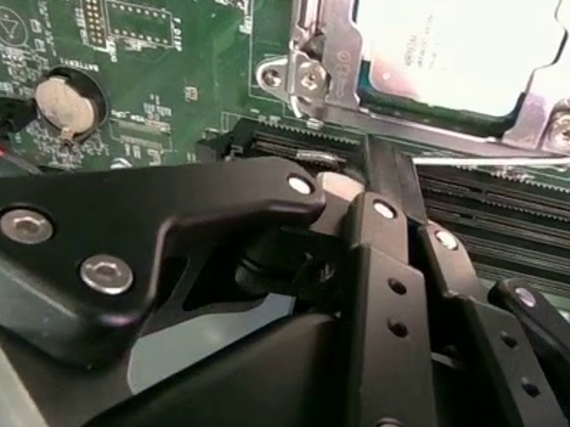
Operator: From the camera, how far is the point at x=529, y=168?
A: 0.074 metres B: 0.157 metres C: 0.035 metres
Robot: B
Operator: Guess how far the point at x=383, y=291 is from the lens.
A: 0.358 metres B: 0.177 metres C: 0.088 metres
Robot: C
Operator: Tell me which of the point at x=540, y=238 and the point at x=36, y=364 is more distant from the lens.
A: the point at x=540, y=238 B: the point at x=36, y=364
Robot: A
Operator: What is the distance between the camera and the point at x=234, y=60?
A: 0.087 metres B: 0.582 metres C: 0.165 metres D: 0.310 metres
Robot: C
